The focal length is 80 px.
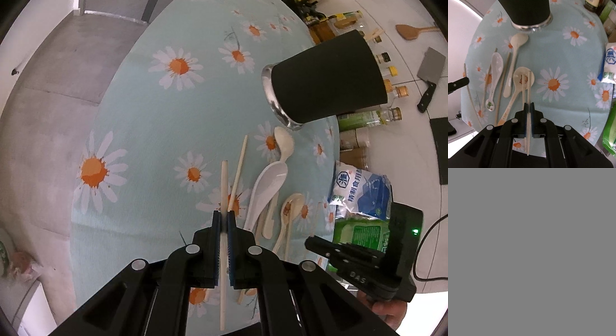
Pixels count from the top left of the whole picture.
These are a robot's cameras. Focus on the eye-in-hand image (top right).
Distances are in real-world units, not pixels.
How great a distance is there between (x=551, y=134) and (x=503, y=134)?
0.137 ft

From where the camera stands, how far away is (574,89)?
0.465 ft

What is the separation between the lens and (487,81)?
0.18 metres

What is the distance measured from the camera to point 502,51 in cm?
17.6

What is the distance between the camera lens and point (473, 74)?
0.20 m

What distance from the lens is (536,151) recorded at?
14.8cm

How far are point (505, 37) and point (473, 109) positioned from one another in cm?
23.4

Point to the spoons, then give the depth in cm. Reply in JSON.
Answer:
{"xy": [496, 67], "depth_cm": 16.3}

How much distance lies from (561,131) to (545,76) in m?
0.11

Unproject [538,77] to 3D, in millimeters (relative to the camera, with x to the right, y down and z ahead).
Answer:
(13, -13, 157)

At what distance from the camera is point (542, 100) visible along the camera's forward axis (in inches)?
6.05

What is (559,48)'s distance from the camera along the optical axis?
0.15 meters

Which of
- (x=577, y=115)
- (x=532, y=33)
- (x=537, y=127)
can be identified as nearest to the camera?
(x=537, y=127)

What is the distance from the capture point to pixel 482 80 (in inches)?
7.28

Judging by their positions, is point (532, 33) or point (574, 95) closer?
point (574, 95)

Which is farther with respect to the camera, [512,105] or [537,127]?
[512,105]

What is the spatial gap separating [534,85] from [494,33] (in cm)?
19.8

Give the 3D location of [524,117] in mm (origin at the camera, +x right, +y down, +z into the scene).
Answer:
(-9, 38, 85)

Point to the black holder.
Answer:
(529, 11)
